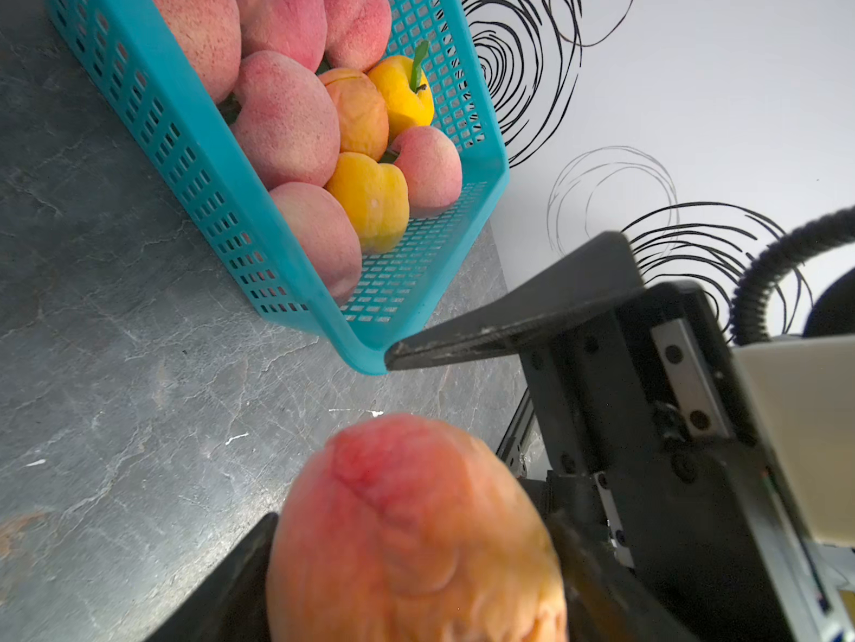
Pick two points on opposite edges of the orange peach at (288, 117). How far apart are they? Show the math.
True size ~ 6.1 cm
Edge pixels: (235, 121), (337, 115)
Size in pixels = sqrt((337 - 235)**2 + (121 - 115)**2) = 102 px
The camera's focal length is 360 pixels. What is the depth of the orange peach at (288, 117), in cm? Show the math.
Depth = focal length * true size / size in pixels = 360 * 6.1 / 102 = 21.5 cm
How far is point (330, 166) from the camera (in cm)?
24.5
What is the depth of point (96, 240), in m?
0.19
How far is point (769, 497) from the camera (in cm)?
9.6
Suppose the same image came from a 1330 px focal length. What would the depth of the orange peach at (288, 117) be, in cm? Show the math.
Depth = focal length * true size / size in pixels = 1330 * 6.1 / 102 = 79.5 cm
